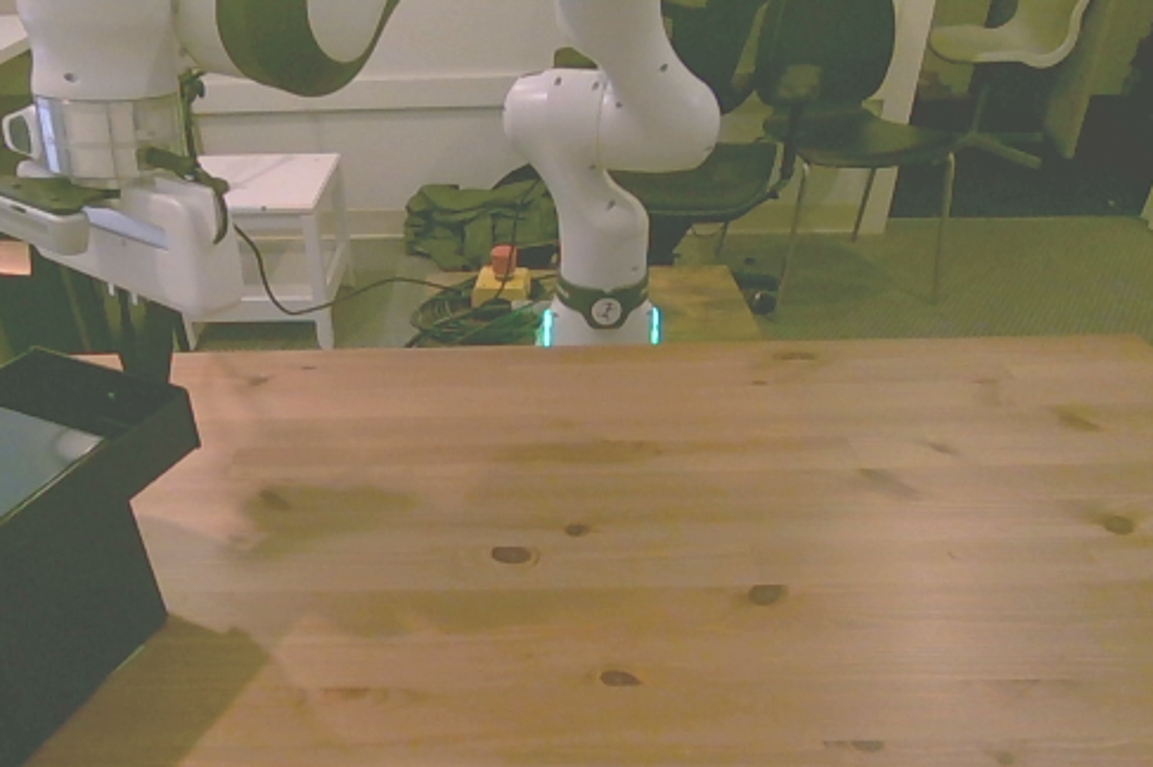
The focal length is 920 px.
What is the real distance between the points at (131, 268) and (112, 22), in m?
0.15
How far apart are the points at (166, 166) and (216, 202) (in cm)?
4.4
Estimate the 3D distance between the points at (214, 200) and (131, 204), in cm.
6.5
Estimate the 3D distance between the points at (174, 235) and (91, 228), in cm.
9.3
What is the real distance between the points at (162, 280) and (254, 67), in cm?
14.2
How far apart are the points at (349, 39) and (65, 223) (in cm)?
23.8
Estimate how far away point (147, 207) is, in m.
0.56
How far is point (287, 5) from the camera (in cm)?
51.8
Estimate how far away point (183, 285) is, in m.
0.56
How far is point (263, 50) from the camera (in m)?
0.53
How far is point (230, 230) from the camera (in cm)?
56.4
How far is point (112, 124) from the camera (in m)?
0.55
